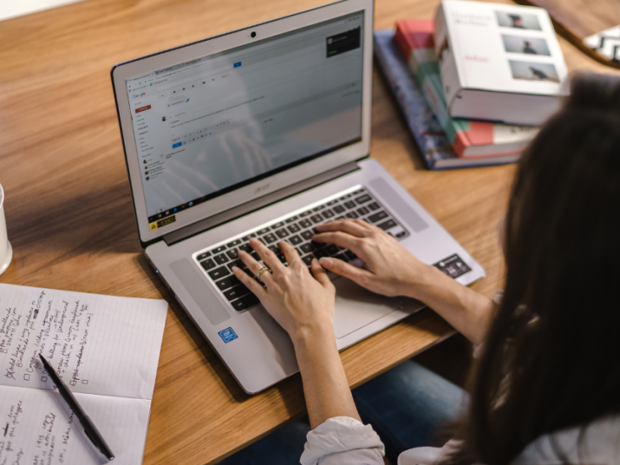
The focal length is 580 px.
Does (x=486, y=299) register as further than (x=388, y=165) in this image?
No

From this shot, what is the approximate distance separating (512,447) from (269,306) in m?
0.35

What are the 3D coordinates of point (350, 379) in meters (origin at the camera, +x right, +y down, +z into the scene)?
(0.05, 0.19, 0.77)

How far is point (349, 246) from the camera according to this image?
2.86ft

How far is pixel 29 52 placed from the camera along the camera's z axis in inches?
45.3

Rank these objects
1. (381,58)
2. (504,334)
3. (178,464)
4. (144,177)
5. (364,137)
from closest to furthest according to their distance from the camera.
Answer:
(504,334)
(178,464)
(144,177)
(364,137)
(381,58)

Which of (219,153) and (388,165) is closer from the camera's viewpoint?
(219,153)

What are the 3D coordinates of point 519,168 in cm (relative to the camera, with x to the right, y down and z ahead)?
(19, -6, 54)

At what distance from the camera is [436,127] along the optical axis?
43.6 inches

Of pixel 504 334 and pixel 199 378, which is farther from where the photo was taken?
pixel 199 378

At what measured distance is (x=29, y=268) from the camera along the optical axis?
32.8 inches

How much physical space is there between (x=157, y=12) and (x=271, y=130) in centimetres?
58

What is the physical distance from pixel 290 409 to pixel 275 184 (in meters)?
0.38

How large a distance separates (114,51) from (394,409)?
2.90 feet

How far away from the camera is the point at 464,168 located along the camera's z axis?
1082mm

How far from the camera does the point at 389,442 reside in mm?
951

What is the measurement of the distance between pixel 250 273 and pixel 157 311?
0.47 ft

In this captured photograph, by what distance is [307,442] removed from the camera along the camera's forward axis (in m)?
0.72

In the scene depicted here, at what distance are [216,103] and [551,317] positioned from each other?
52cm

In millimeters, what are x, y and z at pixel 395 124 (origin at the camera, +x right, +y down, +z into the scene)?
(167, -211, 1140)

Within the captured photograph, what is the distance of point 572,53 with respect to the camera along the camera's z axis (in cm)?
130

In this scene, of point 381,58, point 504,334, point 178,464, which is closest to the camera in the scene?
point 504,334

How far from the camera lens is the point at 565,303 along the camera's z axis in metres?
0.50
